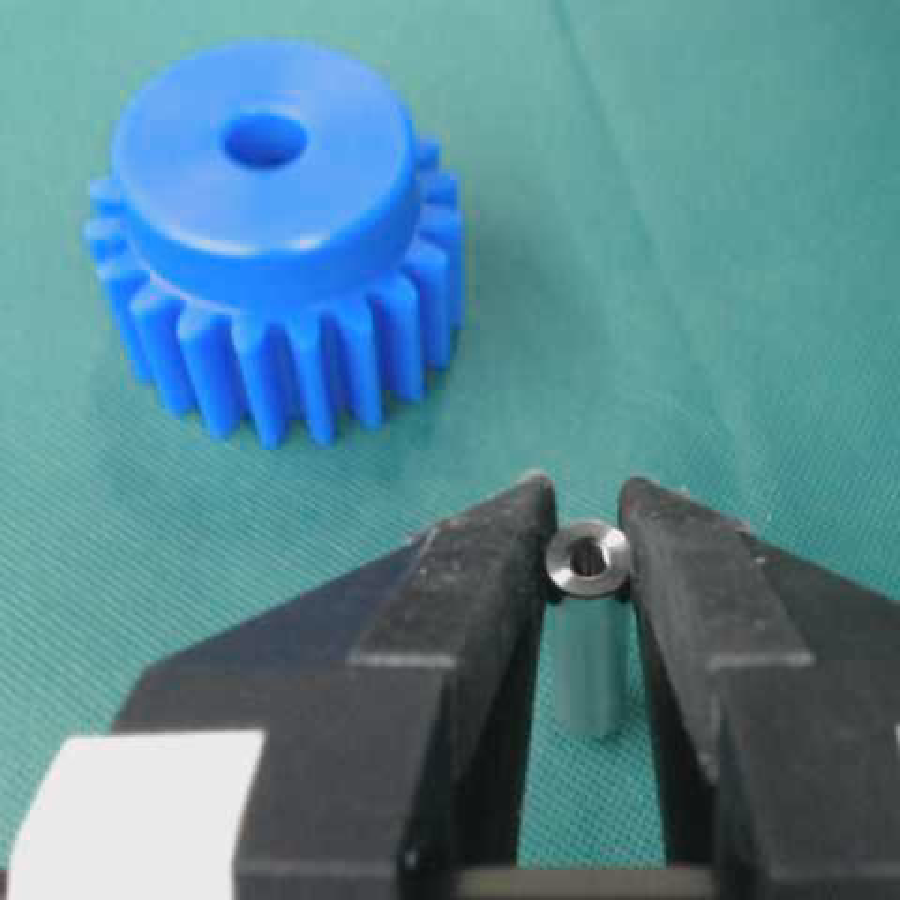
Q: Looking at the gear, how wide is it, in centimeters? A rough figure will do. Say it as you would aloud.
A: six centimetres
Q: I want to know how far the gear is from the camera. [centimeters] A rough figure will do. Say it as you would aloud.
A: nineteen centimetres
